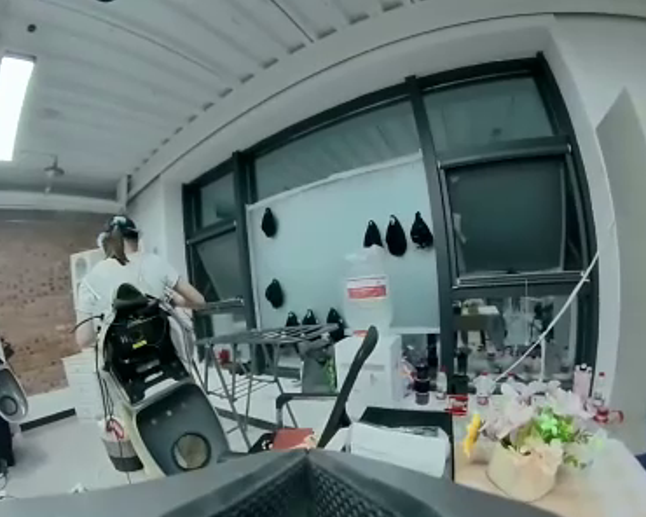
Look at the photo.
[request] what is distance of the spot at pixel (529, 219) to the camera
A) 2.60m B) 1.53m C) 0.90m D) 0.53m
[reply] B
[request] Which is farther away in this picture, the spot at pixel (409, 91) or the spot at pixel (264, 229)?
A) the spot at pixel (409, 91) B) the spot at pixel (264, 229)
[reply] B
[request] The spot at pixel (248, 287) to the spot at pixel (168, 102), how far?
A) 2.96m B) 1.86m
[reply] B
[request] 0.9m: is the spot at pixel (168, 102) farther than that from the camera?
A) Yes B) No
[reply] A
